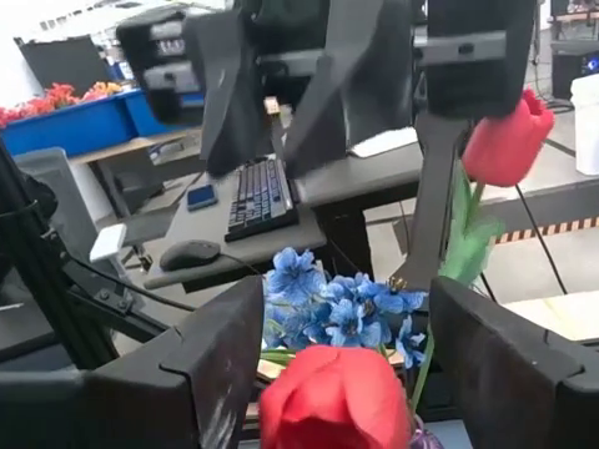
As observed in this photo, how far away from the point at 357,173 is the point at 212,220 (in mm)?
361

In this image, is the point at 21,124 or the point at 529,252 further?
the point at 529,252

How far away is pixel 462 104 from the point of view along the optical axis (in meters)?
0.17

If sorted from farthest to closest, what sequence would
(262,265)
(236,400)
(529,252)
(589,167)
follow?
(589,167) → (529,252) → (262,265) → (236,400)

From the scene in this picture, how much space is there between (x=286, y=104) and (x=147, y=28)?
7.4 centimetres

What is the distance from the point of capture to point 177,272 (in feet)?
2.47

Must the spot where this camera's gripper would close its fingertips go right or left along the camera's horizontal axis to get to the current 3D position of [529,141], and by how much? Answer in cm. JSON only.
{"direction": "right", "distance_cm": 10.0}

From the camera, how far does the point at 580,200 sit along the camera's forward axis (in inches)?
94.45

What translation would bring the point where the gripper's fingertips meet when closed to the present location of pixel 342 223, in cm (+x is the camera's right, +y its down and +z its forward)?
(6.8, -2.0, 64.7)

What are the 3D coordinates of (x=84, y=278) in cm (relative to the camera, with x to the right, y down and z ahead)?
(-21.5, 5.4, 40.4)

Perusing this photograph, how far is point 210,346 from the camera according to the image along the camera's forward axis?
2.62 inches

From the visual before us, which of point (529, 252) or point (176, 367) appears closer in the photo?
point (176, 367)

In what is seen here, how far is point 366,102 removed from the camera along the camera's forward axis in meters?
0.15

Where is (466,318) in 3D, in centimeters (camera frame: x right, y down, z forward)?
(3.5, 2.0, 8.2)

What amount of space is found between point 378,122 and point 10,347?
1604 mm

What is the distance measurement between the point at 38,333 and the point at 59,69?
9.521ft

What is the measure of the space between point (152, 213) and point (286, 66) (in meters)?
2.75

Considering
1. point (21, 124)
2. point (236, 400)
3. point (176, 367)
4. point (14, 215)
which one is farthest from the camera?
point (21, 124)

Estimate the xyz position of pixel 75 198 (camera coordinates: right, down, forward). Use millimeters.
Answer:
(-927, -106, 1675)

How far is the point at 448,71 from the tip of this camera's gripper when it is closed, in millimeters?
114

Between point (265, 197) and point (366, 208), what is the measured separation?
0.881 ft

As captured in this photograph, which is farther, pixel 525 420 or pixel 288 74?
pixel 288 74

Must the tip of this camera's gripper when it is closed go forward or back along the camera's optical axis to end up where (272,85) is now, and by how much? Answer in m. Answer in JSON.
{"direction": "forward", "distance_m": 0.075}

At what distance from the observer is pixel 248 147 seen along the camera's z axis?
164 millimetres

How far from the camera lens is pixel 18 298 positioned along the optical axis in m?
1.62

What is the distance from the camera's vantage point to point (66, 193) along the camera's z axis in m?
1.67

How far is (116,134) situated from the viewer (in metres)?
1.83
